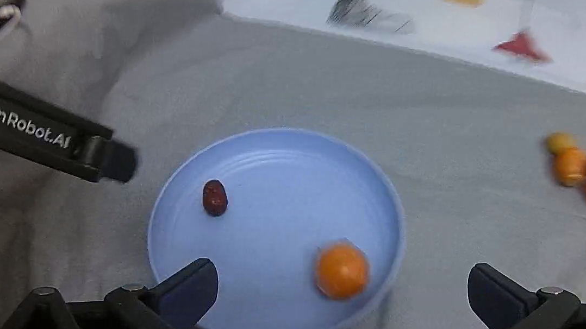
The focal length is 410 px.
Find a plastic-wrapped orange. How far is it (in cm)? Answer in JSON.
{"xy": [342, 265], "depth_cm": 27.7}
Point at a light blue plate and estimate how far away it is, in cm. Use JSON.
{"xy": [303, 191], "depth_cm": 34.8}
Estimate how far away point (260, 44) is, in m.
0.50
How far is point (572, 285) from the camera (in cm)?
29.4
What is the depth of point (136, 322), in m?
0.07
